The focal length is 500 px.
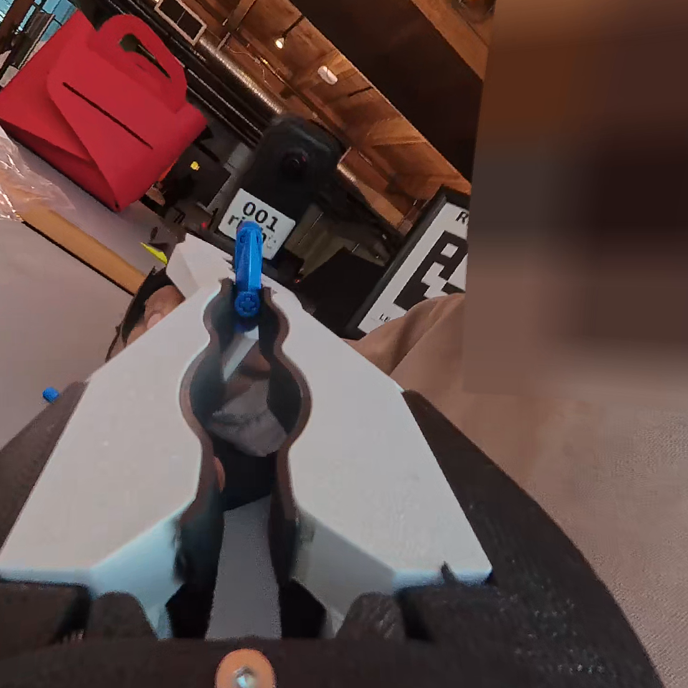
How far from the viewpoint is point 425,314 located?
46.8cm

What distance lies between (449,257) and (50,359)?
683mm

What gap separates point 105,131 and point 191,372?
952 millimetres

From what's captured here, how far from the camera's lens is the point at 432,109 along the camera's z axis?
171.09 inches

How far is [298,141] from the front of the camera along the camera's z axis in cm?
27.8

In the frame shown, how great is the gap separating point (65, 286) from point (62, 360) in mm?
178

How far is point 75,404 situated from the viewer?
83 millimetres

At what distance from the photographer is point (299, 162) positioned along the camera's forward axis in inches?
11.18

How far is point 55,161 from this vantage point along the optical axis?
0.877 meters

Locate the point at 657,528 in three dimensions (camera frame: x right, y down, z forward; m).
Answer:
(0.119, 0.072, 0.228)

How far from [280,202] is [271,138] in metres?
0.036

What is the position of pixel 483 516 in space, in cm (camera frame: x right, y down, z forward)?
(1.9, 2.4, 7.7)

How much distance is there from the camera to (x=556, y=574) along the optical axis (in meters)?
0.071

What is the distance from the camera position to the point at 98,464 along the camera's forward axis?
0.073m

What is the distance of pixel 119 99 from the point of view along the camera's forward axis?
0.856m

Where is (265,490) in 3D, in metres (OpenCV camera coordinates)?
(-0.066, 0.115, 0.394)

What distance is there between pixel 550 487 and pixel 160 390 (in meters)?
0.224
